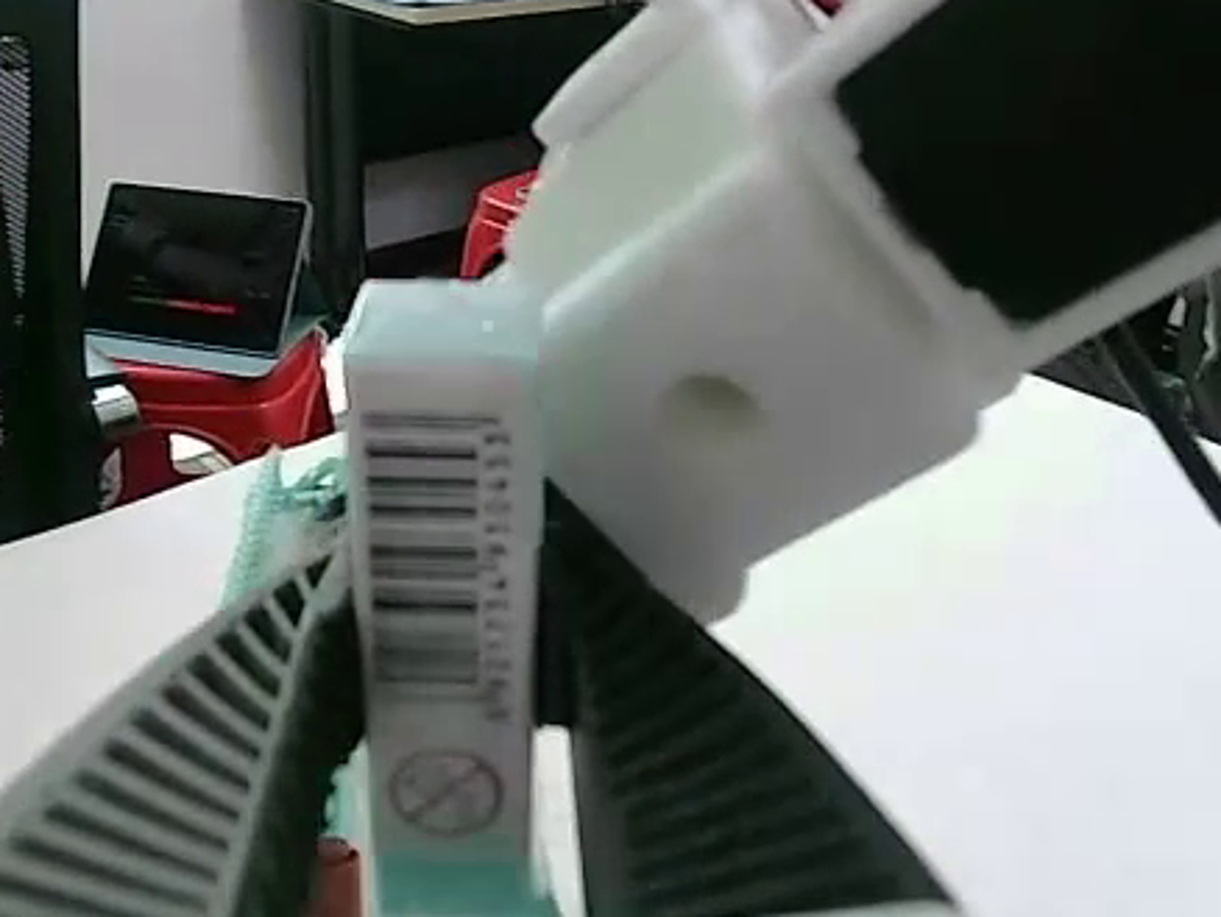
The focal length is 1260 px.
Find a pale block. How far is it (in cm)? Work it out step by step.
Position in the image: (439, 586)
Edge pixels: (355, 597), (536, 597)
Span in pixels = 536 − 355 = 181 px
Actual span ≈ 1.6 cm
Depth = focal length × actual span / span in pixels = 1260 × 1.6 / 181 = 11.1 cm
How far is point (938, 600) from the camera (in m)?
0.52
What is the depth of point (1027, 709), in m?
0.46
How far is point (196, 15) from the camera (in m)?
2.53
